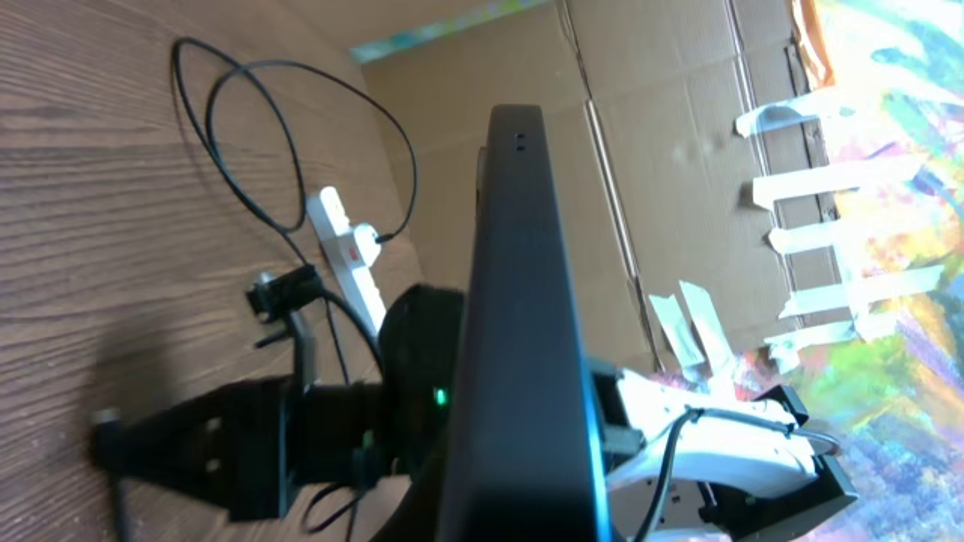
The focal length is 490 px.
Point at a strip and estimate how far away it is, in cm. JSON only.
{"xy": [845, 175], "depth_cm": 97.2}
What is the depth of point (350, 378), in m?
0.587
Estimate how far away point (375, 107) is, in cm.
103.5
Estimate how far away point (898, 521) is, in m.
1.066
